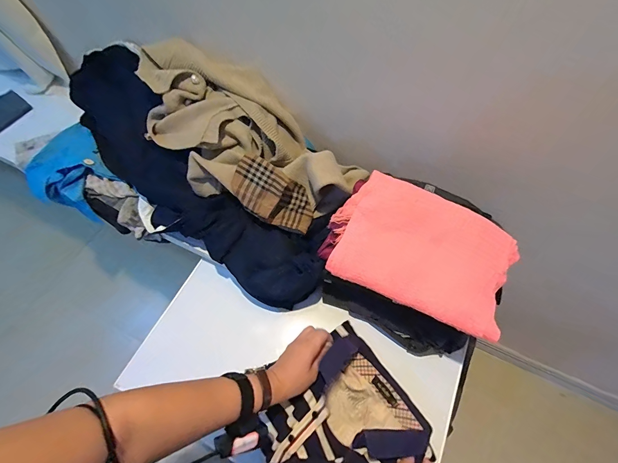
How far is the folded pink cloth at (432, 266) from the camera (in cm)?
52.6
